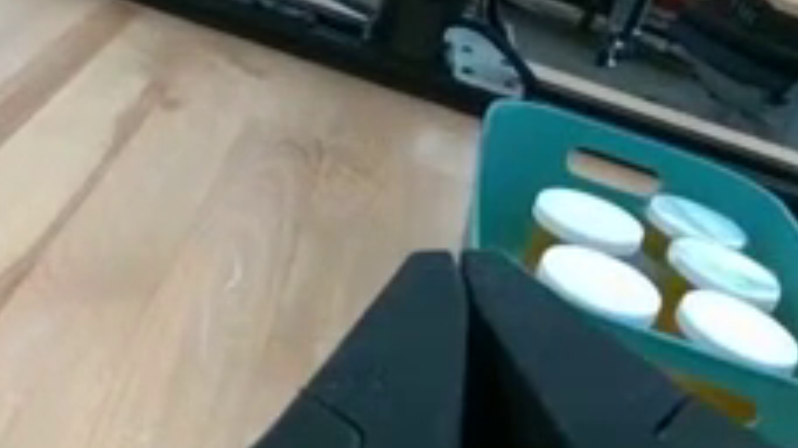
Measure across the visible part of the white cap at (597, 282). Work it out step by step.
Real span: about 4.4 cm
Endpoints: (543, 255), (655, 312)
Span in pixels = sqrt((655 - 543)^2 + (312 - 255)^2) = 126 px
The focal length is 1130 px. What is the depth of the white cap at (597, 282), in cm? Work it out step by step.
Distance = focal length * real span / span in pixels = 1130 * 4.4 / 126 = 39.5 cm
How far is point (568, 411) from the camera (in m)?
0.072
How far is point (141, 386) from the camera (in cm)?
38.2
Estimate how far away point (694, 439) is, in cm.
6.8
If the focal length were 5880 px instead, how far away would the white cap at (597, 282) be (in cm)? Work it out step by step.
Distance = focal length * real span / span in pixels = 5880 * 4.4 / 126 = 205.3 cm
